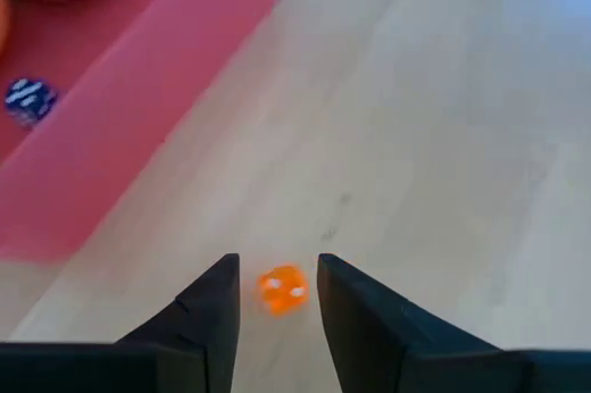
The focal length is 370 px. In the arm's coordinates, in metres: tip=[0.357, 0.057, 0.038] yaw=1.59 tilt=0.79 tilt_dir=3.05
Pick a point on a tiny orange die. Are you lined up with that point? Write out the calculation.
Tiny orange die: pixel (280, 286)
Spot straight below the gripper: (260, 290)
Gap right in the picture ~ 0.007 m
Gap up in the picture ~ 0.001 m
Picture right, in the arm's axes = (cos(yaw), sin(yaw)) = (cos(1.59), sin(1.59)) = (-0.019, 1.000)
Picture up, in the arm's axes = (-sin(yaw), cos(yaw)) = (-1.000, -0.019)
Move = gap right * picture right + gap up * picture up = 0.007 * (-0.019, 1.000) + 0.001 * (-1.000, -0.019) = (-0.001, 0.007) m
Target = tip + move = (0.357, 0.057) + (-0.001, 0.007) = (0.356, 0.064) m
Length of the move = sqrt((-0.001)**2 + 0.007**2) = 0.007 m
Lined up (within 0.02 m)? 0.007 < 0.02, so yes
